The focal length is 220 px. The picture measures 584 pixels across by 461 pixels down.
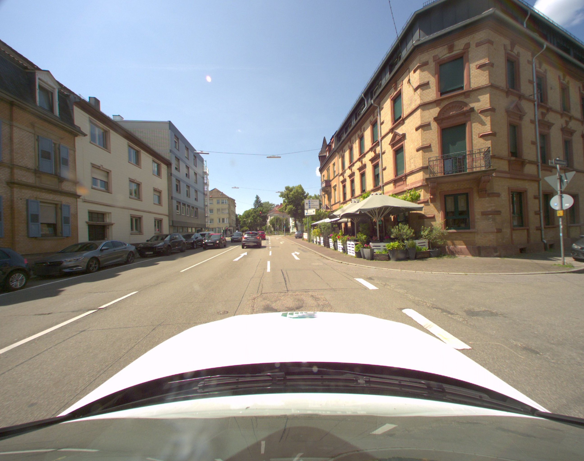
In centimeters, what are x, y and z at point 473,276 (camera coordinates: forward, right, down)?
(713, 578, 151)

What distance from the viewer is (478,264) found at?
890 cm

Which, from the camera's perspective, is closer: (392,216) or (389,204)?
(389,204)

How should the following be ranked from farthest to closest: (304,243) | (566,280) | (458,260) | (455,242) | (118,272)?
(304,243)
(455,242)
(458,260)
(118,272)
(566,280)

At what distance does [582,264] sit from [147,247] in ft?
75.0

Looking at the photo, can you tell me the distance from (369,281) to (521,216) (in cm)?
1095

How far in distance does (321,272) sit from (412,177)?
874 centimetres

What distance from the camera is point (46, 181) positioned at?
11613mm

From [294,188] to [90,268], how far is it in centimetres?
4632

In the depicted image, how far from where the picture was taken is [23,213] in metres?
10.4

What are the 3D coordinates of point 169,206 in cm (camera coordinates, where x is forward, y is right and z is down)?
(2568, -1490, -260)

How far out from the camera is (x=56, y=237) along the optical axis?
467 inches

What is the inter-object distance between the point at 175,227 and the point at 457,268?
2860 centimetres

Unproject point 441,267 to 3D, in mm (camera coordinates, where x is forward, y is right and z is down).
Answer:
(8803, 5851, 1503)

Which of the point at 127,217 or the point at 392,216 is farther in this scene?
the point at 127,217

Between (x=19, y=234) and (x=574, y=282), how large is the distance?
68.6ft

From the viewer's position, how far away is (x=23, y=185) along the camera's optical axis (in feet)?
33.8

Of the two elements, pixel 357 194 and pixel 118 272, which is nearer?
pixel 118 272

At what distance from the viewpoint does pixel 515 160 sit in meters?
11.0

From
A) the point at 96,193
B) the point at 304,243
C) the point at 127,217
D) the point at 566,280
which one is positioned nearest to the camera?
the point at 566,280

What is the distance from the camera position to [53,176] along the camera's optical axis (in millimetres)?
11855

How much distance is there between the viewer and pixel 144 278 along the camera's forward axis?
7.75 m

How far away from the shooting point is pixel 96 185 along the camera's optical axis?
53.6 feet
